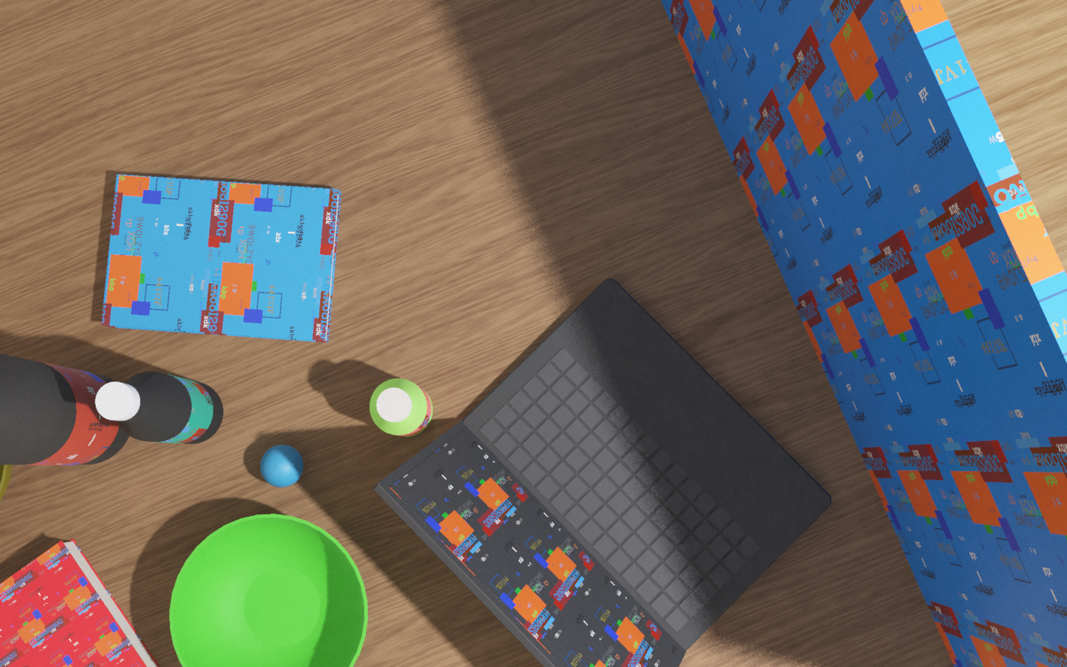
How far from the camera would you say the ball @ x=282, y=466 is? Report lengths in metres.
Approx. 1.22 meters.
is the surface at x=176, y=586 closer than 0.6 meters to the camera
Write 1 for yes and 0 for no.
0
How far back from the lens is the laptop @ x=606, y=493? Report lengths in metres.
Approx. 1.25 meters.
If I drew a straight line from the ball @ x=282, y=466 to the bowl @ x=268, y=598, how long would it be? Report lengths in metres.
Approx. 0.13 meters.
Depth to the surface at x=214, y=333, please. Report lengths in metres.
Approx. 1.28 meters.
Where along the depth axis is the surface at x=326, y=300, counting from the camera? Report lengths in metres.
Approx. 1.26 meters.
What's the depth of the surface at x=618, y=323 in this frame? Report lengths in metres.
Approx. 1.26 meters.
